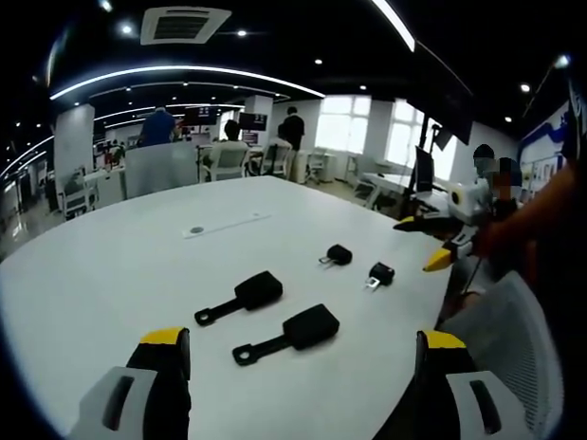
The spot at (x=360, y=274) or the spot at (x=339, y=137): which one is farther away from the camera? Answer in a sentence. Answer: Comparing the spot at (x=339, y=137) and the spot at (x=360, y=274), the more distant object is the spot at (x=339, y=137).
The spot at (x=161, y=258) nearer to the lens than the spot at (x=260, y=331)? Answer: no
Does the spot at (x=396, y=371) fall at a range of less than 100 millimetres from the camera? Answer: no
